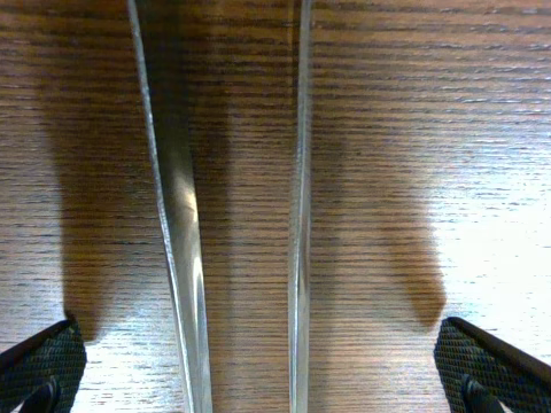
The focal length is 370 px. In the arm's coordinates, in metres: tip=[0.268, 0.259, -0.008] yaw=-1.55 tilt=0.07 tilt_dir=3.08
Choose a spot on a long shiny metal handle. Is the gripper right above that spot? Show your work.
Long shiny metal handle: pixel (196, 374)
Spot straight below the gripper: (259, 328)
Offset right in the picture ≈ -0.018 m
Offset up in the picture ≈ -0.019 m
Picture right, in the arm's axes = (cos(yaw), sin(yaw)) = (cos(-1.55), sin(-1.55)) = (0.021, -1.000)
Picture up, in the arm's axes = (-sin(yaw), cos(yaw)) = (1.000, 0.021)
Move = offset right × picture right + offset up × picture up = -0.018 × (0.021, -1.000) + (-0.019) × (1.000, 0.021) = (-0.019, 0.018) m
Target = tip + move = (0.268, 0.259) + (-0.019, 0.018) = (0.249, 0.277) m
Distance to move = √((-0.019)² + 0.018²) = 0.026 m
Lined up (within 0.02 m)? 0.026 ≥ 0.02, so no
